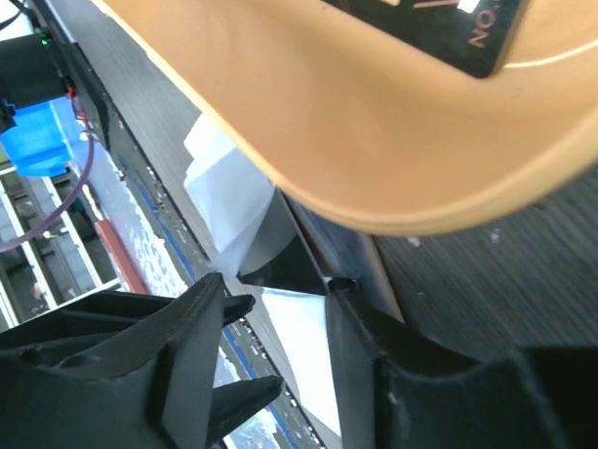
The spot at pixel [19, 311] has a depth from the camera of 3307 mm.
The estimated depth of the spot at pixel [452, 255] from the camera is 103 mm.
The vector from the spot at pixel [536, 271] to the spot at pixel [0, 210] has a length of 4778 mm.
